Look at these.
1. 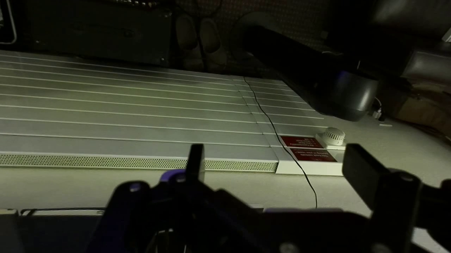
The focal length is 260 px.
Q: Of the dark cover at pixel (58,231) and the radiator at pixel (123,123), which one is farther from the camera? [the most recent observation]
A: The radiator
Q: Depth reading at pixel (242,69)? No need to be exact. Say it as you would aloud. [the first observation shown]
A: One hundred fifty centimetres
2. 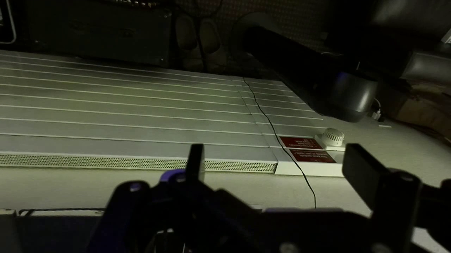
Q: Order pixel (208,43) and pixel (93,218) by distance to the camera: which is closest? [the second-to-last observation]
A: Pixel (93,218)
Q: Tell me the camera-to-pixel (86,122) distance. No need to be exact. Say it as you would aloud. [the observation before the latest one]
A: Seventy-four centimetres
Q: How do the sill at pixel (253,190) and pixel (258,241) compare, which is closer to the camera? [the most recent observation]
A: Pixel (258,241)
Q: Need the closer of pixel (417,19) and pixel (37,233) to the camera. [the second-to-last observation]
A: Pixel (37,233)
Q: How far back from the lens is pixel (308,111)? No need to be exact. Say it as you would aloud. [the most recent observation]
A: One hundred ten centimetres
